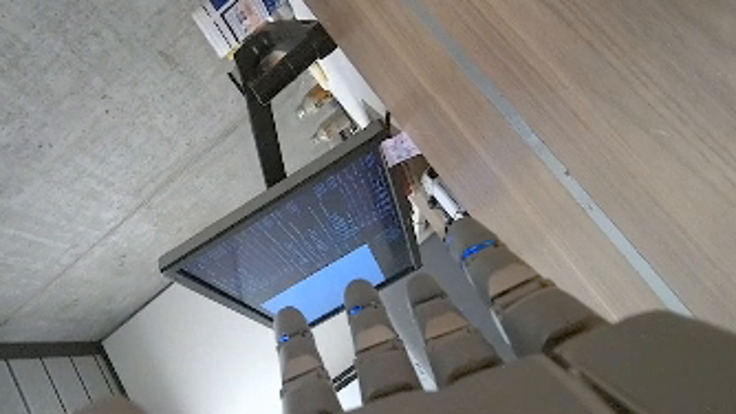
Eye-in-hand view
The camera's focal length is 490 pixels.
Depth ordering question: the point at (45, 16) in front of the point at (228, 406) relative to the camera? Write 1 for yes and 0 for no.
1
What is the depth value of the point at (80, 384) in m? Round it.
The depth is 2.04 m.
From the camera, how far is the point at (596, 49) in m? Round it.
Somewhere near 0.25 m.
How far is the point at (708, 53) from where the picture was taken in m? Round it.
That's 0.21 m.
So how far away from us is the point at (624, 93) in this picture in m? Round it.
0.26 m from the camera.
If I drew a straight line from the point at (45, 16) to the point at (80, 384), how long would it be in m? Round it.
About 1.68 m.
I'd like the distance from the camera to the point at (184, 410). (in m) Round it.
The point at (184, 410) sits about 2.25 m away.
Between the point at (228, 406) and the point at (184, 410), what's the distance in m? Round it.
Around 0.24 m.
